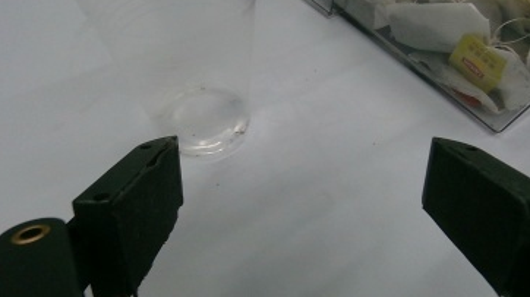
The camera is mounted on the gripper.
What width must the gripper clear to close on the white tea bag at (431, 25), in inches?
1 inch.

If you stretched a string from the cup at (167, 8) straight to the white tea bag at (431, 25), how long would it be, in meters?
0.14 meters.

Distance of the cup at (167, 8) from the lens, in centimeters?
8 centimeters.

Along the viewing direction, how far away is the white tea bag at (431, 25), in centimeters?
17 centimeters.

